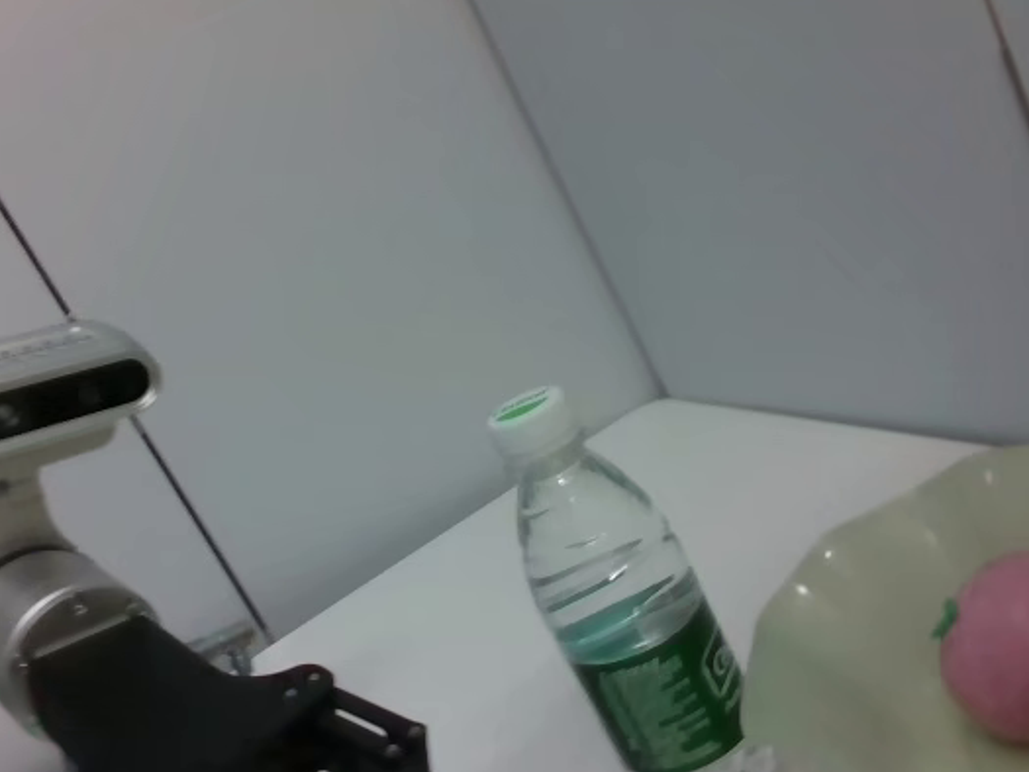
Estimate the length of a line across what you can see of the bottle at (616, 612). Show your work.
Physical size ≈ 5.6 cm
Endpoints: (559, 641), (692, 574)
Size in pixels = sqrt((692 - 559)^2 + (641 - 574)^2) = 149 px
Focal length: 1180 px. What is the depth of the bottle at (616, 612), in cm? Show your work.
Depth = focal length * physical size / size in pixels = 1180 * 5.6 / 149 = 44.3 cm
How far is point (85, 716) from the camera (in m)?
0.376
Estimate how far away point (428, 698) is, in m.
0.655
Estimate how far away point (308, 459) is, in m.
0.861
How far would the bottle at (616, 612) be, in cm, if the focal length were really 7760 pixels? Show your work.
Depth = focal length * physical size / size in pixels = 7760 * 5.6 / 149 = 291.7 cm
